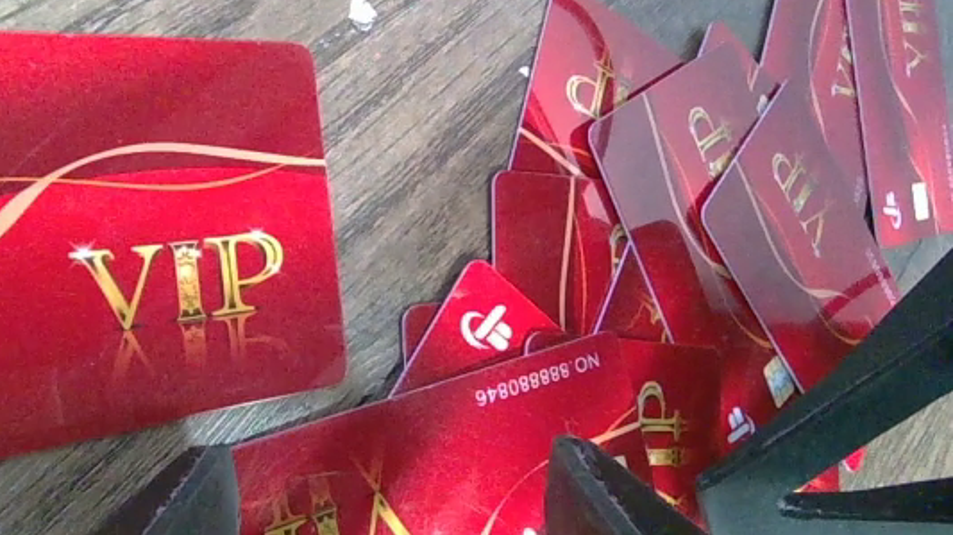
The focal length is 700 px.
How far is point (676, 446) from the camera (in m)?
0.140
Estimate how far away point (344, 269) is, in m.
0.112
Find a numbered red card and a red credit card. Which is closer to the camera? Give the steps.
Numbered red card: at (556, 233), depth ≈ 13.3 cm
Red credit card: at (104, 233), depth ≈ 9.4 cm
Comparison: 9.4 < 13.3
Answer: red credit card
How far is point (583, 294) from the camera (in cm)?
13.4
